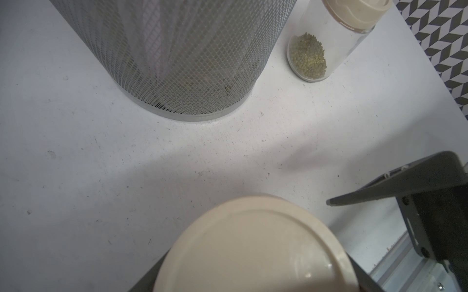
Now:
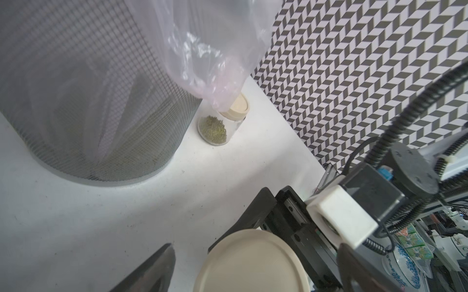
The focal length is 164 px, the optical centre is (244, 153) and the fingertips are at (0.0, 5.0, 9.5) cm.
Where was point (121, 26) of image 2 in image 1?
out of view
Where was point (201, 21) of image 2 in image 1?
out of view
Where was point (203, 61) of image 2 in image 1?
out of view
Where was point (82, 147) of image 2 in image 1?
[130, 48]
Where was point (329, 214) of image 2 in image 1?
out of view
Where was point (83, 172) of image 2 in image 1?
[145, 94]
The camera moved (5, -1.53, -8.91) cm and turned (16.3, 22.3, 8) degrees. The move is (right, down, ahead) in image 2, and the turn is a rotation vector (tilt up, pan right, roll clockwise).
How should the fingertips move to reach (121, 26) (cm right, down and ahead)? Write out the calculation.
Match in image 1: out of view, so can't triangulate
Estimated depth ~ 10.8 cm
Right of the camera ~ -8.1 cm
Down from the camera ~ -7.9 cm
From the fingertips = (right, down, depth) - fingertips = (-8.1, -7.9, 10.8) - (0.0, 5.0, 9.5) = (-8.1, -12.9, 1.3) cm
Between the fingers? no
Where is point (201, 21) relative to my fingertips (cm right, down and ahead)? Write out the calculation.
Match in image 1: out of view, so can't triangulate
Estimated depth ~ 10.9 cm
Right of the camera ~ -2.9 cm
Down from the camera ~ -8.3 cm
From the fingertips = (right, down, depth) - fingertips = (-2.9, -8.3, 10.9) - (0.0, 5.0, 9.5) = (-2.9, -13.3, 1.4) cm
Between the fingers? no
